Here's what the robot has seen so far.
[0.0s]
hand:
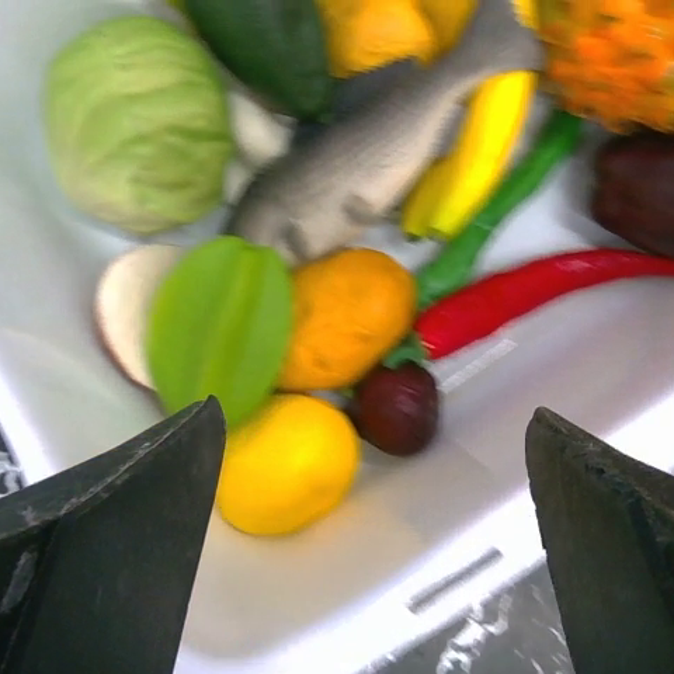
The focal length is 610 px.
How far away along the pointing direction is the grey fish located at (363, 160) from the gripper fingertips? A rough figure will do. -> 176 mm
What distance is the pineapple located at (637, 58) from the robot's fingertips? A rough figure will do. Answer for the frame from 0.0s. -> 211 mm
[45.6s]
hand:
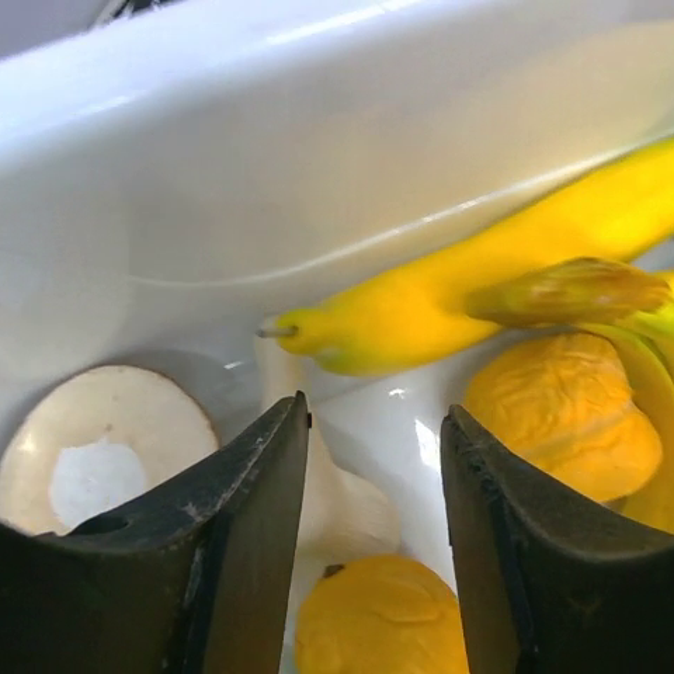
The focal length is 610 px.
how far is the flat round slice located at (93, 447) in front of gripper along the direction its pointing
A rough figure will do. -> 15 mm
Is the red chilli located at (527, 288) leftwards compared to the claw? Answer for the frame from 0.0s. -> No
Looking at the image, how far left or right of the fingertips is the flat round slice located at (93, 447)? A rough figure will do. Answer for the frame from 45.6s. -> 89 mm left
